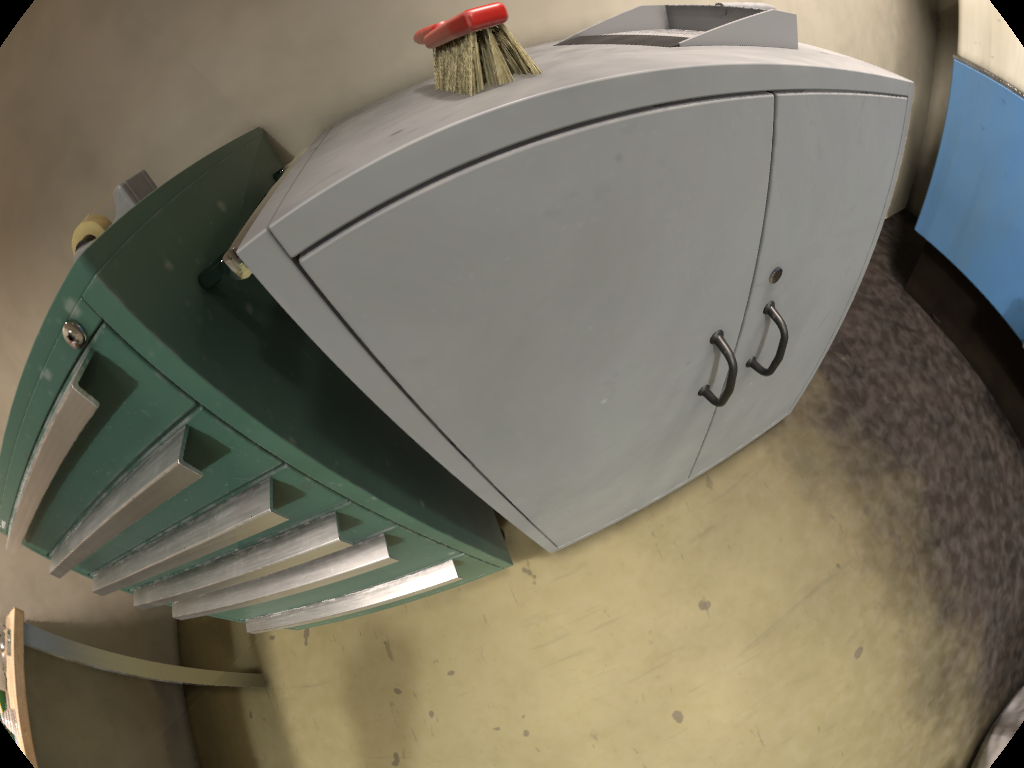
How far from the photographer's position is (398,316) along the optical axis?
0.219 meters

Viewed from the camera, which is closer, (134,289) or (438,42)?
(134,289)

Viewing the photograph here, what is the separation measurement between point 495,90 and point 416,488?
1.456 ft

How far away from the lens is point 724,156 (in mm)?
201

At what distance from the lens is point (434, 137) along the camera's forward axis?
14.9 centimetres

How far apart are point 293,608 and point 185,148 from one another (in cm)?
87.8

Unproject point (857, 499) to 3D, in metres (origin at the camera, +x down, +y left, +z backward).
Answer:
(0.310, -0.927, -0.647)

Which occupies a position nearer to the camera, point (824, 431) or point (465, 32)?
point (465, 32)

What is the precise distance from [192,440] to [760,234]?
51.5 cm

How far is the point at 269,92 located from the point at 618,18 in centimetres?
52.5

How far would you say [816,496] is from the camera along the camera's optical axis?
0.704 metres

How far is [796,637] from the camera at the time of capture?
53.6 cm

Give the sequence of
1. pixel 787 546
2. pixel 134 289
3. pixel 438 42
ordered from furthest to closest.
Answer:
1. pixel 787 546
2. pixel 438 42
3. pixel 134 289

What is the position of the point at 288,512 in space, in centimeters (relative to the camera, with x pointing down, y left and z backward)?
(13.2, 22.9, -31.5)

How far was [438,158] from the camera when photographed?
0.517 ft

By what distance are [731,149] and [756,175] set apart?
0.147 ft

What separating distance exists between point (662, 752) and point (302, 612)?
0.856 metres

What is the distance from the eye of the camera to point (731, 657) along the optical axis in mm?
575

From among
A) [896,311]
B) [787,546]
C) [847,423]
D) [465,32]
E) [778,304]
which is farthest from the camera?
[896,311]

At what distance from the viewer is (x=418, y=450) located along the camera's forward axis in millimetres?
546

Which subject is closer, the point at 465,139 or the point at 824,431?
the point at 465,139

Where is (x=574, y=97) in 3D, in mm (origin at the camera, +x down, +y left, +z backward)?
(-150, -33, -151)

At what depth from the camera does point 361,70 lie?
0.378m
